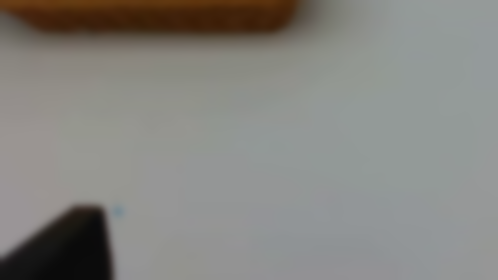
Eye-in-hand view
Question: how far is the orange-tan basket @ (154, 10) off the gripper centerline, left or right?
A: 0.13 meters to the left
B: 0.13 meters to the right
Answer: A

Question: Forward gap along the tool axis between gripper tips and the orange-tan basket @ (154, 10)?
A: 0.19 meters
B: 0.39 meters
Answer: B

